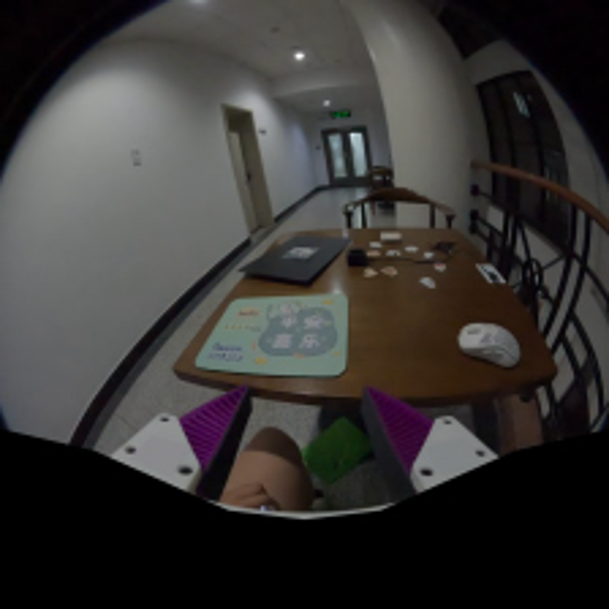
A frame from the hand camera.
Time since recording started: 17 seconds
What depth does the camera see the point at (376, 401) at? Answer in millimetres.
Answer:
123
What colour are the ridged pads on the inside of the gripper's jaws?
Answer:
The ridged pads are purple.
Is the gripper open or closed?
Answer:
It is open.
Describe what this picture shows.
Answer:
A gripper is held in front of a wooden table with a mouse, a mat, a flat dark item and some small scattered pieces on it, in a white-walled corridor with a railing on the right.
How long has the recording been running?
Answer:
The recording has been running for 17 seconds.
